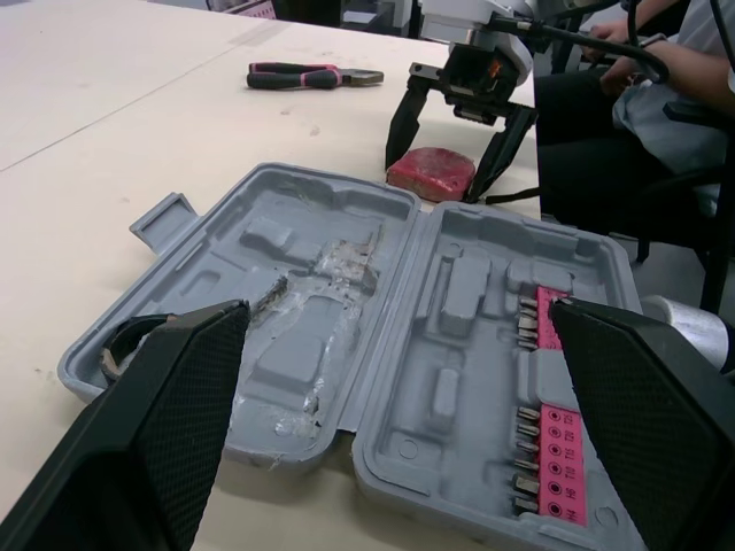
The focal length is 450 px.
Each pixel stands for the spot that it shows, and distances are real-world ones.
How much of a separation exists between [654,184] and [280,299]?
36.86 inches

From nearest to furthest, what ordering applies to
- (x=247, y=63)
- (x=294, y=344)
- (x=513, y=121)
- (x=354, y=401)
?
1. (x=354, y=401)
2. (x=294, y=344)
3. (x=513, y=121)
4. (x=247, y=63)

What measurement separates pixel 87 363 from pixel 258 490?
9.4cm

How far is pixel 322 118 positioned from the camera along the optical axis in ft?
1.49

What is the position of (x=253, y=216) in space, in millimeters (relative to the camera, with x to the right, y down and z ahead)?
(-74, -40, 296)

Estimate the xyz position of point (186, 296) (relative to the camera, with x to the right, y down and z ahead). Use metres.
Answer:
(-0.094, 0.010, 0.236)

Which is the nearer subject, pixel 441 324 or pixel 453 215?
pixel 441 324

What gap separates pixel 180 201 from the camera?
0.850 ft

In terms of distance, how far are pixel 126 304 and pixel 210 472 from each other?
169 mm

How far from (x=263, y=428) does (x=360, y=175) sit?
0.783ft

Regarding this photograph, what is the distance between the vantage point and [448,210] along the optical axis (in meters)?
0.29

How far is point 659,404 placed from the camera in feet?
0.21

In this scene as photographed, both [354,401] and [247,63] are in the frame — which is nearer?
[354,401]

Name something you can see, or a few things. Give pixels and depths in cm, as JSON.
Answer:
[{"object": "seated person", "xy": [678, 68], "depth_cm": 81.6}, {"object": "case", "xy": [368, 343], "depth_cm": 21.1}]

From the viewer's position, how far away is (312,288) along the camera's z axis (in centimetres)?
25.1

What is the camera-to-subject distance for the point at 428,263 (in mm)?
256

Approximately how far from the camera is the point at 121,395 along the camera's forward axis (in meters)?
0.06

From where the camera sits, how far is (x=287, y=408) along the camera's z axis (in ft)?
0.63
